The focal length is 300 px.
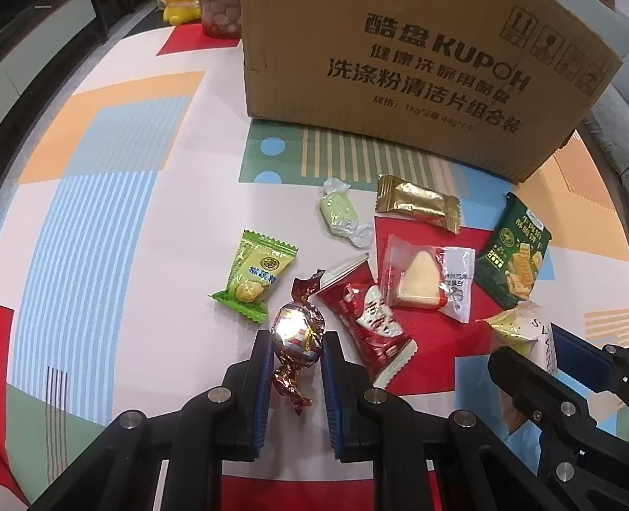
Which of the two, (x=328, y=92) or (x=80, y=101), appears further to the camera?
(x=80, y=101)

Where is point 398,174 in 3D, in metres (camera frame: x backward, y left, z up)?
(-0.195, -0.058, 0.057)

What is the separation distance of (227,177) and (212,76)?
0.421 ft

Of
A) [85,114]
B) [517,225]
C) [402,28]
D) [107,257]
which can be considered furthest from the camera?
[85,114]

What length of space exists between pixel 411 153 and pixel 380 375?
0.514 feet

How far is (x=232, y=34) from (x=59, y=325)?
322 mm

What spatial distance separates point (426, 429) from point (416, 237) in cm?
12.7

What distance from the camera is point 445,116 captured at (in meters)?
0.165

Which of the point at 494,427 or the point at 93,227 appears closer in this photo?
the point at 494,427

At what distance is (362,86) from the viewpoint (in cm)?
15.7

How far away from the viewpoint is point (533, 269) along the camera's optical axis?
0.167 meters

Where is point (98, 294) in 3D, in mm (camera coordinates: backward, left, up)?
(-143, 130, -22)

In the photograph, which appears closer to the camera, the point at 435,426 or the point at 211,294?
the point at 435,426

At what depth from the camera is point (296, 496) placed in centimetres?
11.4

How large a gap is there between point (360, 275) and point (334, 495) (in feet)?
0.389

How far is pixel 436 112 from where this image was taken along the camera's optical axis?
0.163 metres

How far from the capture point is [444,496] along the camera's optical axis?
5.3cm

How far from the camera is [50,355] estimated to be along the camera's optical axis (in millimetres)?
123

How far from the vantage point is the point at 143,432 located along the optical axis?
5.9cm

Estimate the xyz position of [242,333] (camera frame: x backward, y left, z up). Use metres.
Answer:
(-0.145, 0.037, -0.040)

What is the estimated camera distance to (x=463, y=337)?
6.11 inches

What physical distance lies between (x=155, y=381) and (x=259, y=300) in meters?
0.073

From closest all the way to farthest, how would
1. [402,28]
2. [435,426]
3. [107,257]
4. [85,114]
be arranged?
[435,426] < [402,28] < [107,257] < [85,114]
